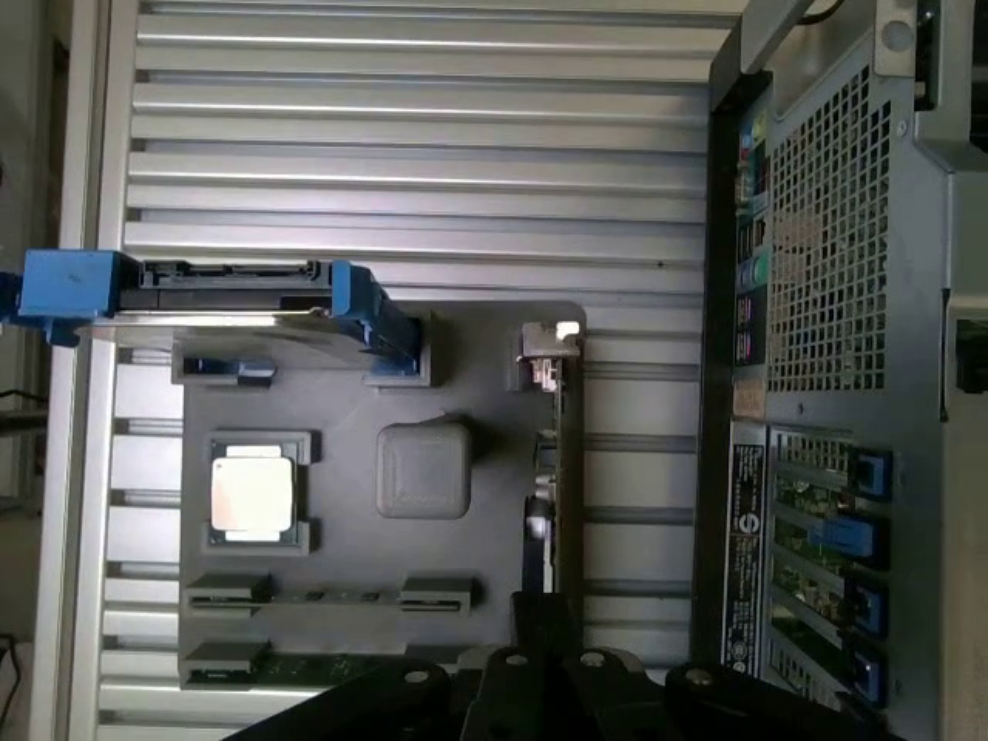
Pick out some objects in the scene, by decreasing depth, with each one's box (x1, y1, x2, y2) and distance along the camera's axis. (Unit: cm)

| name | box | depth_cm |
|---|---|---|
| gray parts tray | [179, 303, 584, 656] | 32.4 |
| metal bracket part | [874, 0, 917, 77] | 18.2 |
| metal bracket part | [915, 0, 977, 161] | 18.0 |

